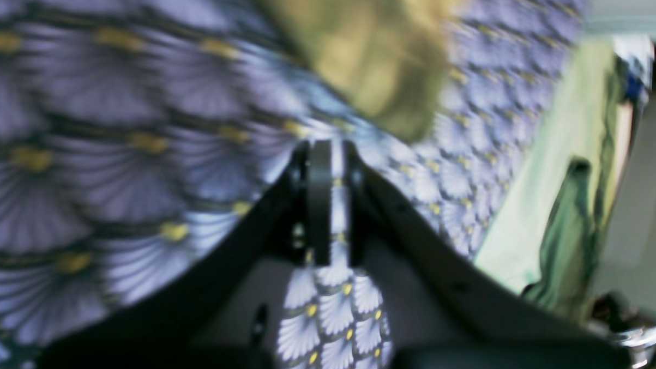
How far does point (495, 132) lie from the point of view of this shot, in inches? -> I'd say 9.4 inches.
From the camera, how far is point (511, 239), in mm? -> 330 millimeters.
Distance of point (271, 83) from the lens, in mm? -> Depth: 117 millimeters.
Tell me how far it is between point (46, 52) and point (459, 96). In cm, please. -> Just about 20.9 centimeters.
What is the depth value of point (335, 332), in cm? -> About 17.0 centimeters.
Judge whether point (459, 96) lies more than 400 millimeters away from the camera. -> No.
